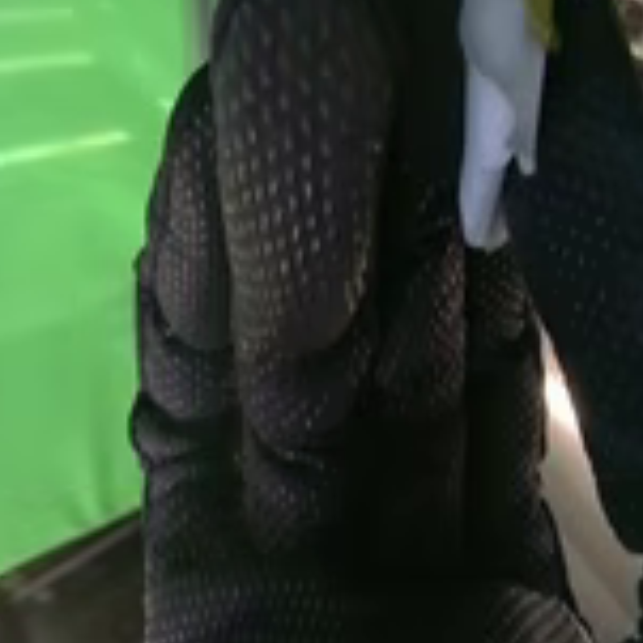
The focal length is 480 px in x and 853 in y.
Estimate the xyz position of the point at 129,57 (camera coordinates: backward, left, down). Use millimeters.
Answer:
(-1007, 397, -310)

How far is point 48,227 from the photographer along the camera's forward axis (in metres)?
1.042

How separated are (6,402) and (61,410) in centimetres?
11.0

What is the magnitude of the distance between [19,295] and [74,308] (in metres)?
0.107

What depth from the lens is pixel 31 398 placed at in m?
1.143

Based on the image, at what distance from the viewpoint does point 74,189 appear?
1.040 m

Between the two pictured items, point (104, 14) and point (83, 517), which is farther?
point (83, 517)

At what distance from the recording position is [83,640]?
7.291 feet

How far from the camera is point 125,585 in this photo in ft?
7.560

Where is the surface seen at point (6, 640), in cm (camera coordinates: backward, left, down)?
(-224.3, 139.1, 79.2)

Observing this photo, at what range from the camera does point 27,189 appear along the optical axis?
996 mm

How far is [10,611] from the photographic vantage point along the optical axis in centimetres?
231.8

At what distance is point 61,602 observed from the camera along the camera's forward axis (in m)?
2.336

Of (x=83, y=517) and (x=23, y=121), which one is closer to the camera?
(x=23, y=121)

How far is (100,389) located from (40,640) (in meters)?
1.456

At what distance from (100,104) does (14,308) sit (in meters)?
0.315

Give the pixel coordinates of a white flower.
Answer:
(491, 61)
